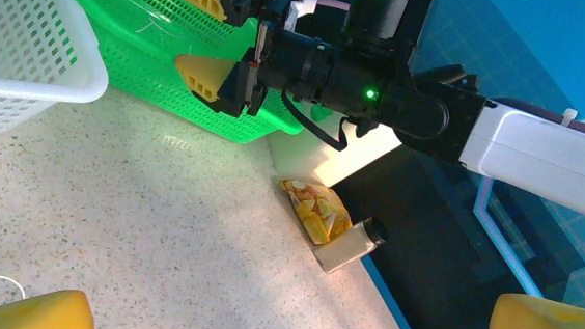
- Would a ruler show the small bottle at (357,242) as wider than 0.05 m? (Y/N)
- N.
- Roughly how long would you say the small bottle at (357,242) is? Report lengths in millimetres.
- ~113 mm.
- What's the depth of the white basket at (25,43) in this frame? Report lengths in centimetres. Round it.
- ~36 cm.
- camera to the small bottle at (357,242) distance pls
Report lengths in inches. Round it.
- ~23 in.
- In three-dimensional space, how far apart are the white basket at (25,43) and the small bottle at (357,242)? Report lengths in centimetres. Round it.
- ~46 cm.
